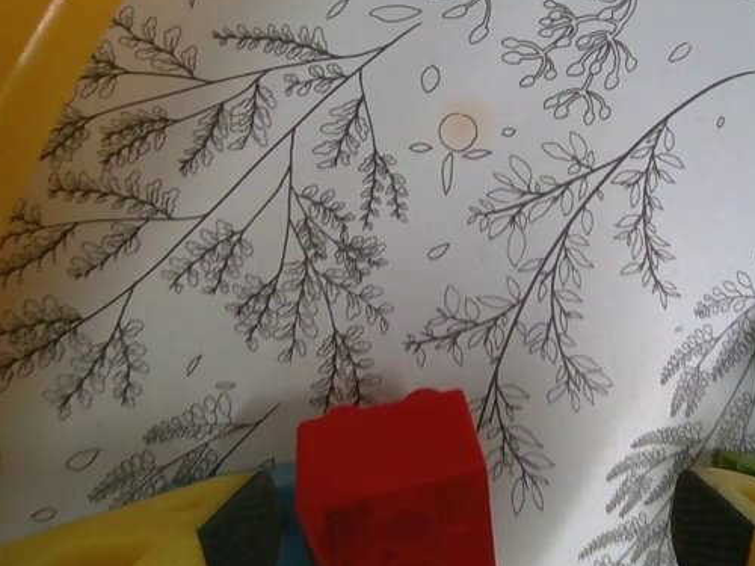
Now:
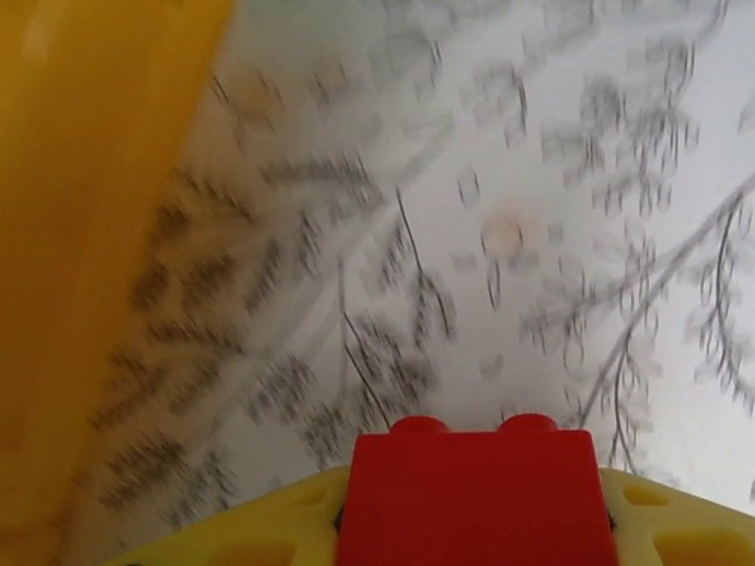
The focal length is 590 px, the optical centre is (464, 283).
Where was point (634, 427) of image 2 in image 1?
[567, 315]
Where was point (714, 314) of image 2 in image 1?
[640, 220]
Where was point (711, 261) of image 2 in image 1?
[640, 174]
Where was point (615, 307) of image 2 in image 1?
[557, 203]
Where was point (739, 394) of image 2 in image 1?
[657, 289]
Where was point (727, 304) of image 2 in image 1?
[650, 211]
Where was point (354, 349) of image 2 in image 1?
[297, 223]
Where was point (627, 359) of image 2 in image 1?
[564, 252]
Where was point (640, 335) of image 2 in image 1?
[577, 231]
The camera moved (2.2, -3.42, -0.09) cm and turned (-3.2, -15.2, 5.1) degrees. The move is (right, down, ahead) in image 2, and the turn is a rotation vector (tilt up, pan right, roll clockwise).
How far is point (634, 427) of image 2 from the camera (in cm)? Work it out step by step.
Match in image 1: (567, 315)
Lens distortion: small
With the camera's turn undone = (567, 315) rotated by (3.2, 15.2, -5.1) degrees = (741, 266)
Parallax in y = 266 - 427 = -161 px
Pixels from centre = 266 - 283 = -17 px
Depth = (focal length * move down - pixels from centre * move ahead) / parallax = (590 * (-3.42) - (-17) * (-0.09)) / (-161) = (-2017.8 - 1.53) / (-161) = -2019.33 / (-161) = 12.5 cm
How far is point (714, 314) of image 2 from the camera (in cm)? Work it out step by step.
Match in image 1: (640, 220)
Lens distortion: small
With the camera's turn undone = (640, 220) rotated by (3.2, 15.2, -5.1) degrees = (823, 151)
Parallax in y = 151 - 314 = -163 px
Pixels from centre = 151 - 283 = -132 px
Depth = (focal length * move down - pixels from centre * move ahead) / parallax = (590 * (-3.42) - (-132) * (-0.09)) / (-163) = (-2017.8 - 11.88) / (-163) = -2029.68 / (-163) = 12.5 cm
